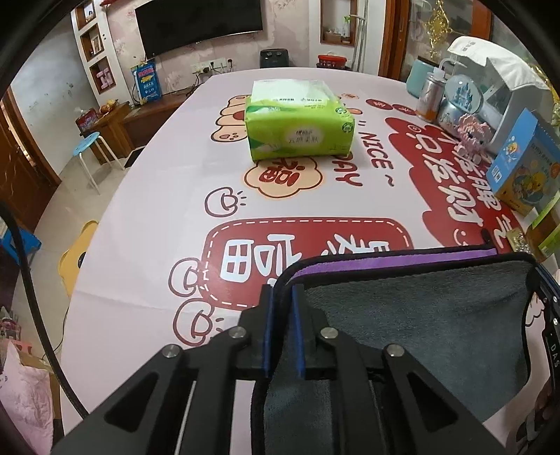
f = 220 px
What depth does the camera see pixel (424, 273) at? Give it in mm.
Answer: Somewhere near 166 mm.
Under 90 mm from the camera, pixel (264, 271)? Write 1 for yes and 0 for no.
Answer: 0
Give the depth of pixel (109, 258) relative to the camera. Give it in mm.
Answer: The camera is 202 mm from pixel (109, 258).
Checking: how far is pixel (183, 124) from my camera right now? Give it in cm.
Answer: It's about 35.8 cm away.
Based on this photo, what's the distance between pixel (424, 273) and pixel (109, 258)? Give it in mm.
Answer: About 345 mm apart.
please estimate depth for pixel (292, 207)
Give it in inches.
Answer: I'd say 8.9 in.
